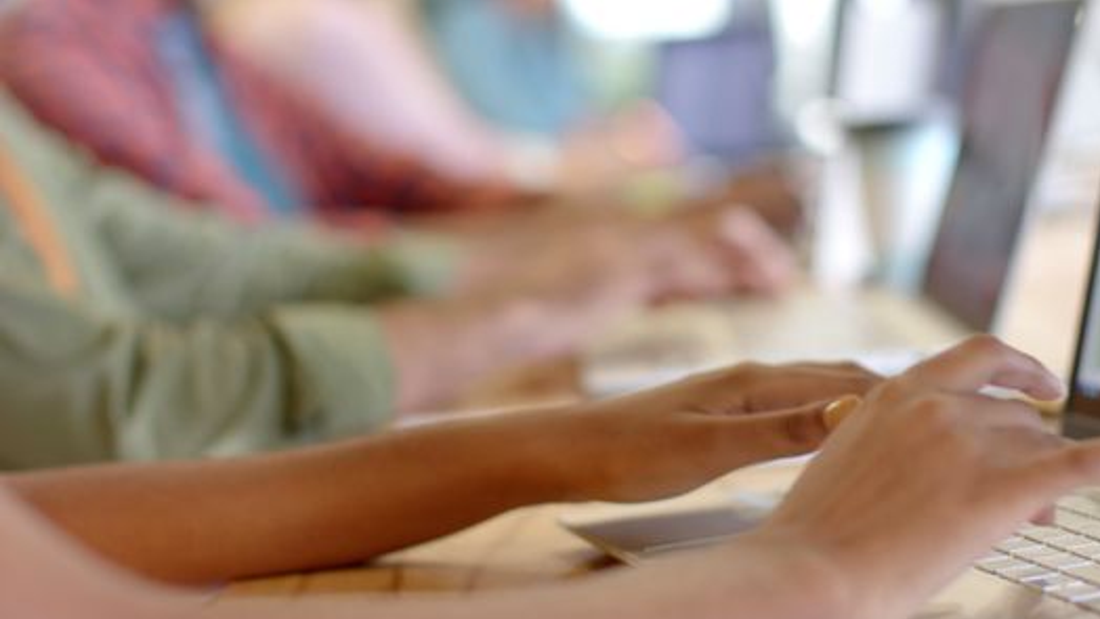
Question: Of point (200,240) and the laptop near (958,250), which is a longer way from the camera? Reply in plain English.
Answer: The farther one is point (200,240).

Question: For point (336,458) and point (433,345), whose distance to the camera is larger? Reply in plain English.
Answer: My answer is point (433,345).

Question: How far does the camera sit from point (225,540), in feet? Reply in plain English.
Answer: Maybe 3.4 ft.

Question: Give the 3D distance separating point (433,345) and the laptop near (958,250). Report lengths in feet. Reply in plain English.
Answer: They're about 1.0 ft apart.

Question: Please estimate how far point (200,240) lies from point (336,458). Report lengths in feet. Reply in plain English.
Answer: That's roughly 2.7 ft.

